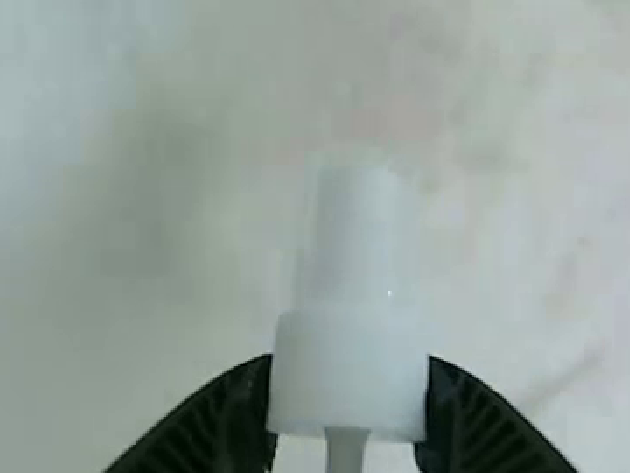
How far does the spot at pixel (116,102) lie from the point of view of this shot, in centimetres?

I'd say 18.0 cm.

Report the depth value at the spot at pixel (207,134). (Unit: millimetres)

Somewhere near 179 mm.

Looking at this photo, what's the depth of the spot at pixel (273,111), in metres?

I'd estimate 0.178 m.

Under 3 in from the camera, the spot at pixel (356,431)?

No.

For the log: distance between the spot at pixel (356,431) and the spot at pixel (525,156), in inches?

3.4 in or so.

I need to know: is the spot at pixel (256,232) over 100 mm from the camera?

Yes.

